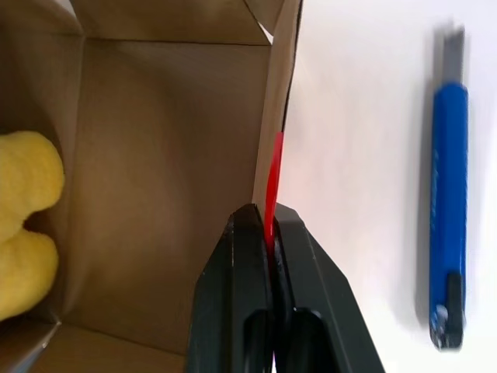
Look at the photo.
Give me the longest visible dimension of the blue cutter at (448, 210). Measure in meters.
It comes to about 0.149 m.

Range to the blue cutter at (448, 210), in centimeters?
It's 13.6 cm away.

